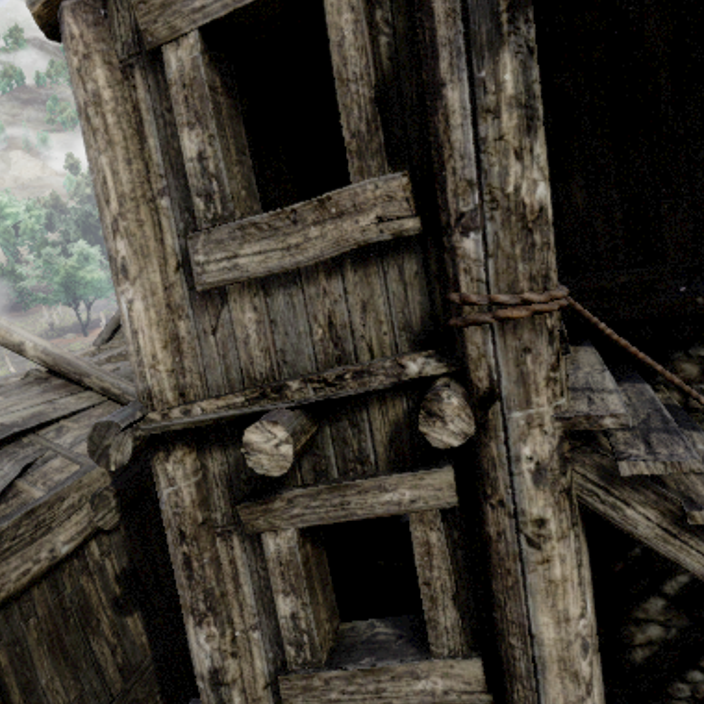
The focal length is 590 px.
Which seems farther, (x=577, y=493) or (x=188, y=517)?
(x=188, y=517)

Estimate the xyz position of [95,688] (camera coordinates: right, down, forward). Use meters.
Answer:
(-3.33, 4.38, 7.48)

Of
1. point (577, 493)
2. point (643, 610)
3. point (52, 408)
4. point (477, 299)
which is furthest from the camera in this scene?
point (52, 408)

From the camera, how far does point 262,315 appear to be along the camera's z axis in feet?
11.5

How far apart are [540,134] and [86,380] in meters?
9.15

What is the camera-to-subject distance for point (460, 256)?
2.95 m

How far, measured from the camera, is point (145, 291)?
141 inches

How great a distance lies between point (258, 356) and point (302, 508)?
96 centimetres

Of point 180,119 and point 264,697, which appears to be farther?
point 264,697

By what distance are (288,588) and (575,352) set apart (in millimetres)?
2546

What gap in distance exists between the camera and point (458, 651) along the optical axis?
3.51 meters

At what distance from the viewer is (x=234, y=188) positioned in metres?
3.42

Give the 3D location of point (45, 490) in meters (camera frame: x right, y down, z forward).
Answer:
(-3.99, 1.81, 7.66)

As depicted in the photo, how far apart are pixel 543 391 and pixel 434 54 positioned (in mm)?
1677

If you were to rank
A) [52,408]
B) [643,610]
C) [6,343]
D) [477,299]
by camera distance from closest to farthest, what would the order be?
1. [477,299]
2. [643,610]
3. [52,408]
4. [6,343]

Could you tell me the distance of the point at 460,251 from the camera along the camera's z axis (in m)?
2.94

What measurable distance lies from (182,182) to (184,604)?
2.73 meters

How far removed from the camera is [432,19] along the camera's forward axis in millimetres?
2800

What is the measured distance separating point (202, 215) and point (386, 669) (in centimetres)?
296

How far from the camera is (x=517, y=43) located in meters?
2.69

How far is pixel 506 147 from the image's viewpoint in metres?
2.75

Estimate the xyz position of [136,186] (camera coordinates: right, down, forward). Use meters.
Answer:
(-1.26, -0.96, 3.53)

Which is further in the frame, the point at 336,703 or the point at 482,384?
the point at 336,703
